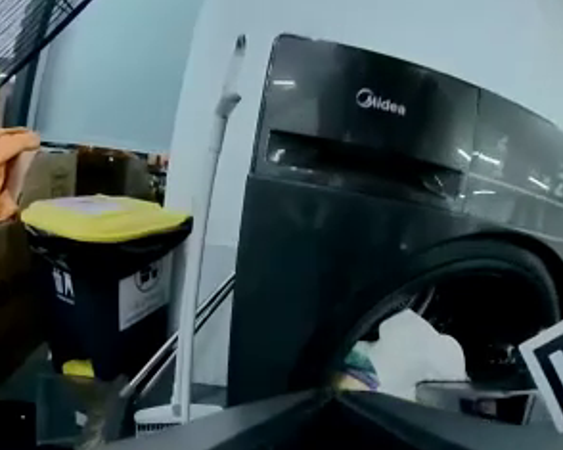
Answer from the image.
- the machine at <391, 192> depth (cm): 25.2
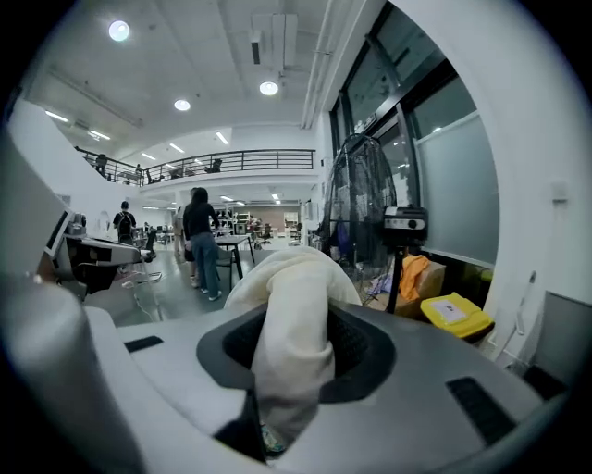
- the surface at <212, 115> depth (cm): 384.4
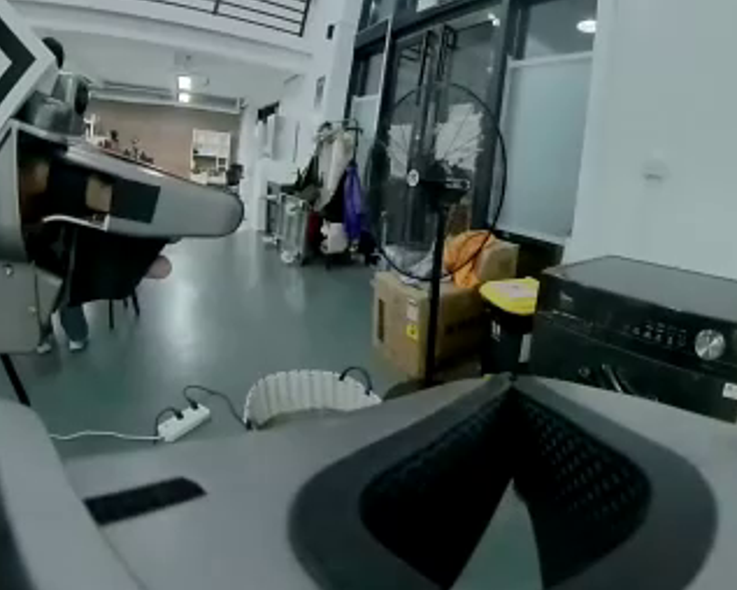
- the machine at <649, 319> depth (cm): 63.1
